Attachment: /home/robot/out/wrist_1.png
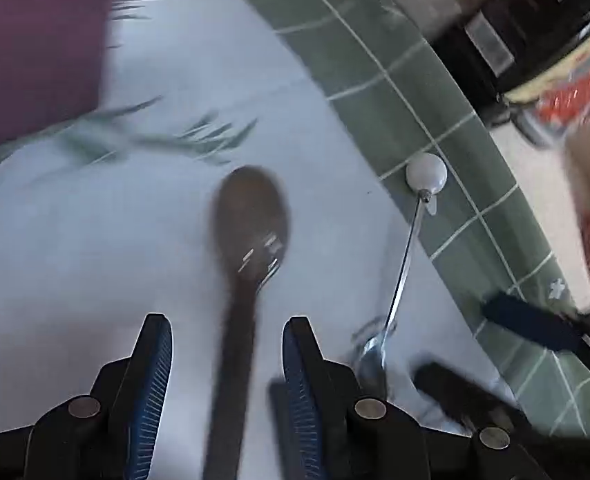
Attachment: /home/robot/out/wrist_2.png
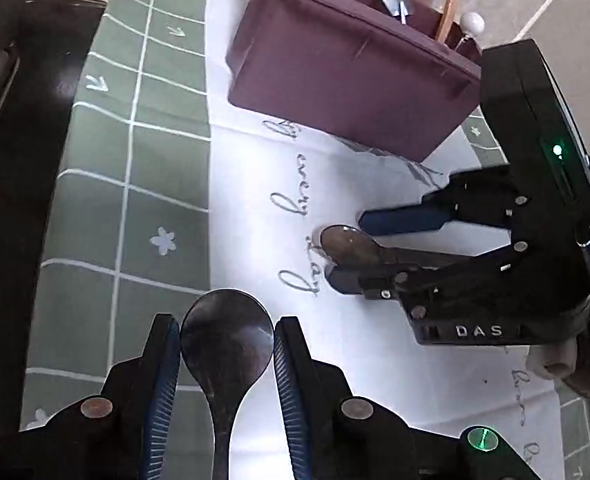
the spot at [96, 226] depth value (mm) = 180
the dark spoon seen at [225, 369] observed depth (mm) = 123
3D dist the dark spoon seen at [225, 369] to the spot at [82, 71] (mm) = 206
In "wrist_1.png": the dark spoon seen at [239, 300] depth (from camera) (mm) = 159
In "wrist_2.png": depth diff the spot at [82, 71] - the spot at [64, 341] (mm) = 74
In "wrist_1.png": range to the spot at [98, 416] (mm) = 72
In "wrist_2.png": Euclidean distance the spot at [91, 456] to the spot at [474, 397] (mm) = 259
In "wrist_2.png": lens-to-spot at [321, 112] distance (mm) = 292
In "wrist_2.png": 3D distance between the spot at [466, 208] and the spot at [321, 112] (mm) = 122
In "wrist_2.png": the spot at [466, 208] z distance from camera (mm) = 237
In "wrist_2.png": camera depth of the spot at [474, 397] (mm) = 256
